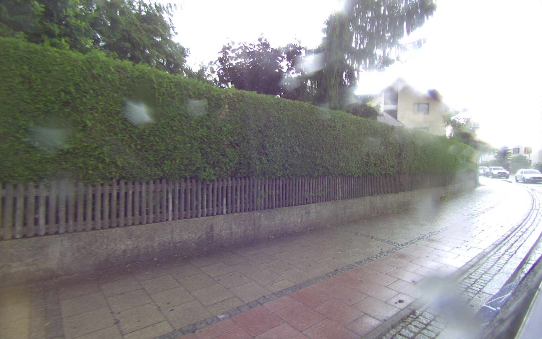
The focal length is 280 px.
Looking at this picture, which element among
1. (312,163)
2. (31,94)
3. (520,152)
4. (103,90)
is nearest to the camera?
(31,94)

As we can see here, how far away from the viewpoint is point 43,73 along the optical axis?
304 centimetres

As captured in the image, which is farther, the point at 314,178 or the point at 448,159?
the point at 448,159

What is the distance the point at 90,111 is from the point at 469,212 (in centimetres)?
967

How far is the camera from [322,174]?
244 inches

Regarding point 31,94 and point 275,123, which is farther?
point 275,123

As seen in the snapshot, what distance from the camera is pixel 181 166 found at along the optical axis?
13.3 ft

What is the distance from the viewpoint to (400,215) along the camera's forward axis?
750cm

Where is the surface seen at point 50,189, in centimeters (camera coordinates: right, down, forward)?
(-244, 25, 315)

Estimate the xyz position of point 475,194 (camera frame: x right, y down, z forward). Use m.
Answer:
(9.86, 1.30, 13.30)

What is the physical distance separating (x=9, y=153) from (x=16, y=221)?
3.11 feet

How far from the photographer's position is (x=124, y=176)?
3.68 m

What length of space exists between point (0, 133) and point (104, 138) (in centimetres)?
92

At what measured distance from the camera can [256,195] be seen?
197 inches

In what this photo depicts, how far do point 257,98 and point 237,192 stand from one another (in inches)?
64.0

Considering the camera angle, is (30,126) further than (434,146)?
No

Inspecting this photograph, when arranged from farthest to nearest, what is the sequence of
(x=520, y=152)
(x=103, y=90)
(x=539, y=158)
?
(x=520, y=152) → (x=539, y=158) → (x=103, y=90)

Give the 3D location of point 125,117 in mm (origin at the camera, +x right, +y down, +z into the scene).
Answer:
(-1798, -591, 3549)

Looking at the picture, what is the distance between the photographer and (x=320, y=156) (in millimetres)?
5968

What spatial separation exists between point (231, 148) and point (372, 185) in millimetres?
4768

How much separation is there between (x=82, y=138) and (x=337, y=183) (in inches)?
203

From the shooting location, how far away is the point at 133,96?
3.62 m

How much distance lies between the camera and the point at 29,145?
301 cm
